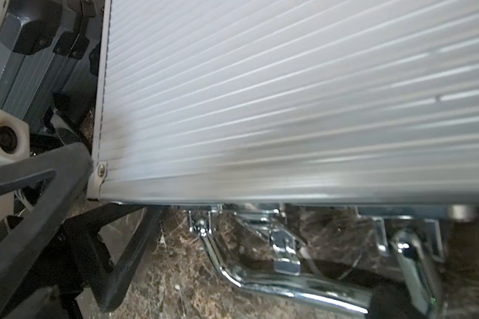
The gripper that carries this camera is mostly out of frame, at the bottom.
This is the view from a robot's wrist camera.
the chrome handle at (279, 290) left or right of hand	Right
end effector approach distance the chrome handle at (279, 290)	4.0 centimetres
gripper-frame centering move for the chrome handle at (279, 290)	Right: 2.9 centimetres, down: 4.6 centimetres
